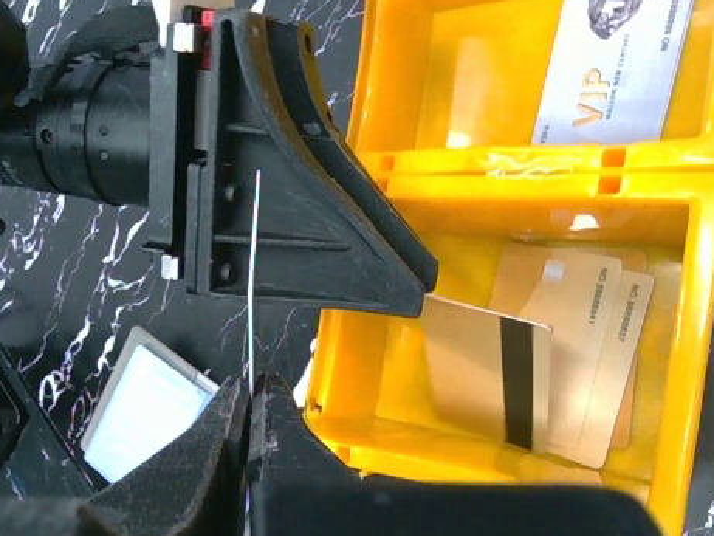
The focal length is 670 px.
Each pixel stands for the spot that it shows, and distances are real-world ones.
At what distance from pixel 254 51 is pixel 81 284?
352 mm

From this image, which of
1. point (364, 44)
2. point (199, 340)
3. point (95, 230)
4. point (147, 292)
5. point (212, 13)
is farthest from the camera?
point (95, 230)

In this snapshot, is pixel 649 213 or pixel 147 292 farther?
pixel 147 292

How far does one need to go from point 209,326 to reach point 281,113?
0.23 m

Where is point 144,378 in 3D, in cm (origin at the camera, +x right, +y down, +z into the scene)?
(-13.9, 7.2, 42.4)

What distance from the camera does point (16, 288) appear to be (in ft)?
1.85

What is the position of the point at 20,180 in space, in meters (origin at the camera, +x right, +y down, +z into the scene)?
(-0.142, -0.037, 0.272)

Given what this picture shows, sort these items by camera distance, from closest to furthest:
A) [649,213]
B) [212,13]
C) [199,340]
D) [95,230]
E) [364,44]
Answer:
[212,13] → [649,213] → [364,44] → [199,340] → [95,230]

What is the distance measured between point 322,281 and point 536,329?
0.287ft

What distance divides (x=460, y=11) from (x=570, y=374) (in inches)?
7.71

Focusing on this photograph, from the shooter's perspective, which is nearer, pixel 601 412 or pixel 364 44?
pixel 601 412

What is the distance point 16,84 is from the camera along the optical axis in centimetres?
23.5

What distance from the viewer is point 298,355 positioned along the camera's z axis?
0.39 metres

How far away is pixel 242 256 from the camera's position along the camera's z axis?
25.1 cm

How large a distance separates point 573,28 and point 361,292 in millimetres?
175

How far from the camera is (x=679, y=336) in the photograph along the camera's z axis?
220mm

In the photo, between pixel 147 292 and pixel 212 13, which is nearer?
pixel 212 13

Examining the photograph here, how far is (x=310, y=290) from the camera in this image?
0.25m

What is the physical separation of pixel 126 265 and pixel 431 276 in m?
0.29

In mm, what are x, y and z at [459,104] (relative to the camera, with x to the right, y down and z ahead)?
(51, -84, 360)

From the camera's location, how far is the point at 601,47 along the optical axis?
1.061 feet

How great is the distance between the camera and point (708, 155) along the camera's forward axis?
0.22 metres

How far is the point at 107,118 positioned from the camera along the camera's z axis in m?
0.25
